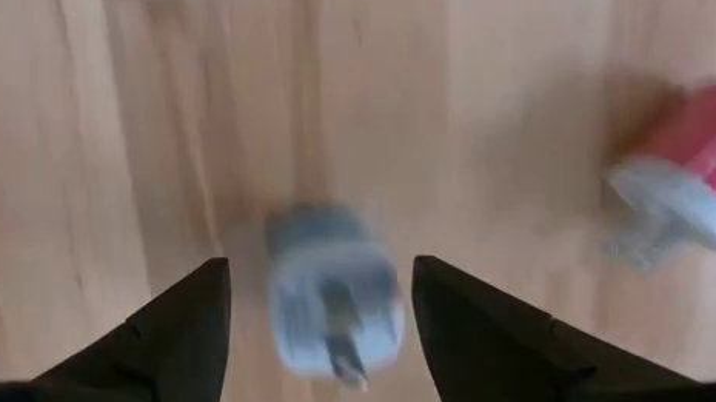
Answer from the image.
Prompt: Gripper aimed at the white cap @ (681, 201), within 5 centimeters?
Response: No

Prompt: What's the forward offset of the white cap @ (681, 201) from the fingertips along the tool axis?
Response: 15 millimeters forward.

